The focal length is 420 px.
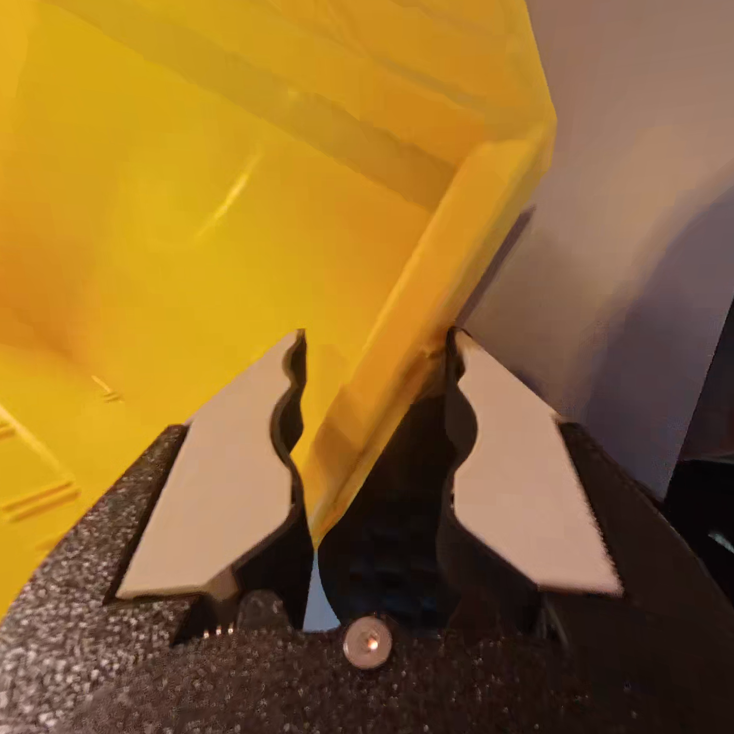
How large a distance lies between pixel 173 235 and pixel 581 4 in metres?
0.188

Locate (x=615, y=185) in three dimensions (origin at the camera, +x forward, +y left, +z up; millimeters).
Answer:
(137, -83, 60)

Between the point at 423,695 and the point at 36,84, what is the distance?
32.6cm

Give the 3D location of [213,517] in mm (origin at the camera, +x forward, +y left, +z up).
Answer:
(72, 26, -26)

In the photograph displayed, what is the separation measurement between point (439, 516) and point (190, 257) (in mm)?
167

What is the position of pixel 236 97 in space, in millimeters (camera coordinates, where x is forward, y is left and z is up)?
(185, 56, 115)

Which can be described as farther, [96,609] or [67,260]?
[67,260]

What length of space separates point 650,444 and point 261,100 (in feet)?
0.664

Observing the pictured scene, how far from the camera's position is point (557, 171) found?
144mm

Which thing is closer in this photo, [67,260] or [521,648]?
[521,648]

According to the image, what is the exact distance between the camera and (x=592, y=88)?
137mm

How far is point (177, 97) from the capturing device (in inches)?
7.80

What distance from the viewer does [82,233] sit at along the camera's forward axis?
0.781ft

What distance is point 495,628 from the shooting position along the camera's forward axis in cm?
5.5

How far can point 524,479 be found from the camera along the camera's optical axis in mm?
79

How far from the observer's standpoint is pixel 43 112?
23.8 centimetres

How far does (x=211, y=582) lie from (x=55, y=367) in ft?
0.781

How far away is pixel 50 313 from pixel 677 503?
36.3cm

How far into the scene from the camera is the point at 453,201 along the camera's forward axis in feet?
0.361

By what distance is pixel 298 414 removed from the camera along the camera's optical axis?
0.350ft
